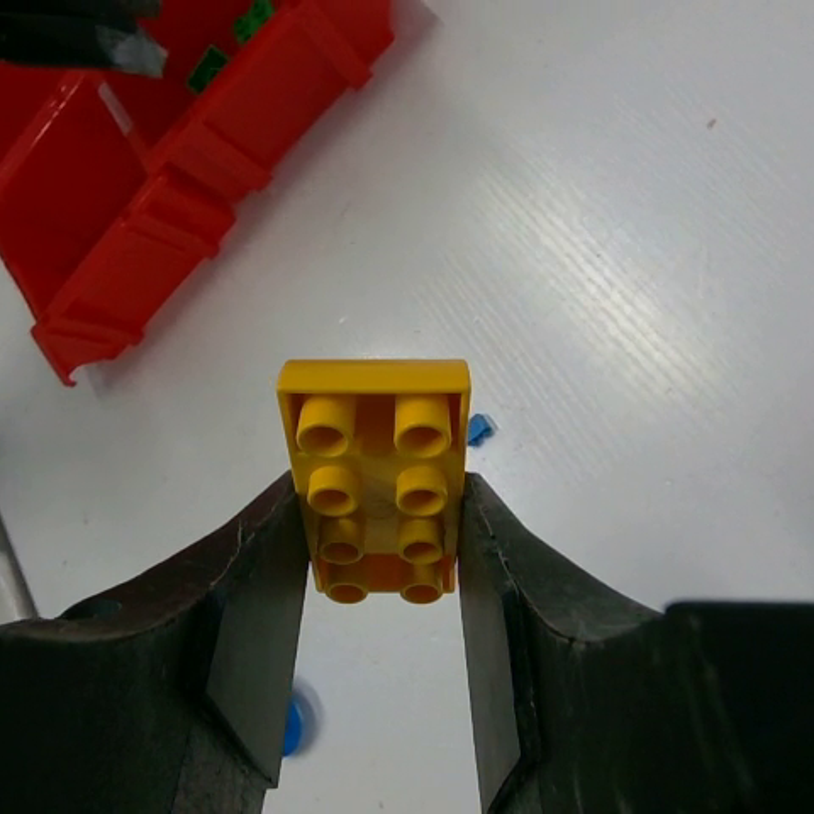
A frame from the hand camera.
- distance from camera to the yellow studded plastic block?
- 0.118 m
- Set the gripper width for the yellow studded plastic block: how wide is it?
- 0.032 m
